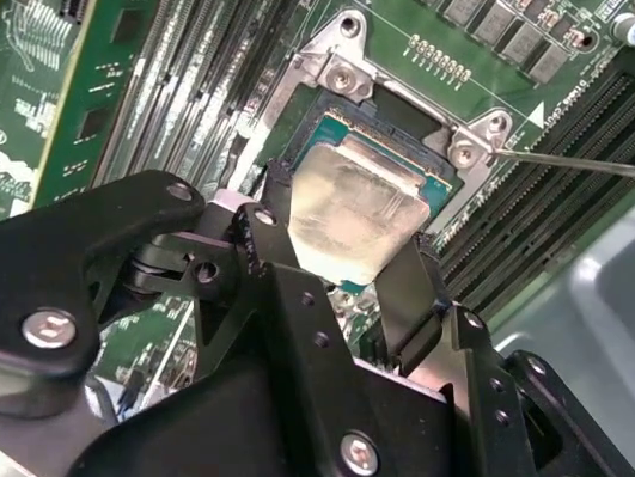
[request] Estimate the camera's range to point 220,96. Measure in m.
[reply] approximately 0.147 m
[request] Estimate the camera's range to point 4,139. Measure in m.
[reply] approximately 0.156 m
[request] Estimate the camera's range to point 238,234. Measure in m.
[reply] approximately 0.109 m
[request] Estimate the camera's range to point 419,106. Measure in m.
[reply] approximately 0.147 m
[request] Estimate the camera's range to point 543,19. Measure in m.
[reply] approximately 0.135 m
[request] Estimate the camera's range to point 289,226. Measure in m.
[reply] approximately 0.148 m
